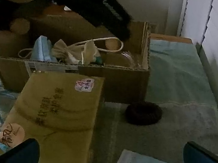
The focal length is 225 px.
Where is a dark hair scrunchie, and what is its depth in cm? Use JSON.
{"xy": [144, 114], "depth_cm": 28.2}
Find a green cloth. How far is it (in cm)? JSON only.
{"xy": [180, 124], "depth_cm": 28.1}
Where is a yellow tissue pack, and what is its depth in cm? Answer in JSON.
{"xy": [59, 115], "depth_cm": 21.7}
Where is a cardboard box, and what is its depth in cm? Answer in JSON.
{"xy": [72, 70], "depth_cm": 28.2}
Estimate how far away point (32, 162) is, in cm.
11.2
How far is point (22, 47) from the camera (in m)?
0.38
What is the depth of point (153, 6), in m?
0.95
